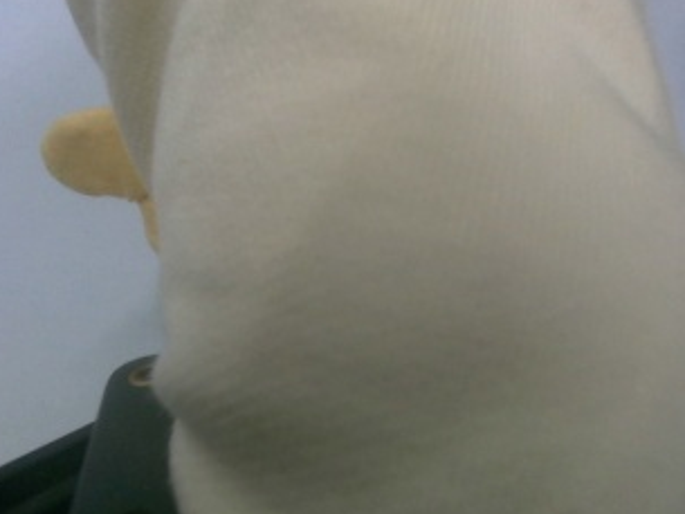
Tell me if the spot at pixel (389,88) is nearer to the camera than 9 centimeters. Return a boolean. True
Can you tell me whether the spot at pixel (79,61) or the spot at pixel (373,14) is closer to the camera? The spot at pixel (373,14).
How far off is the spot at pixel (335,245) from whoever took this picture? 5.2 centimeters.
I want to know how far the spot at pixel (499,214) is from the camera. 5.2 centimeters.
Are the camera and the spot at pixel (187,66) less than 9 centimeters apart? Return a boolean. True
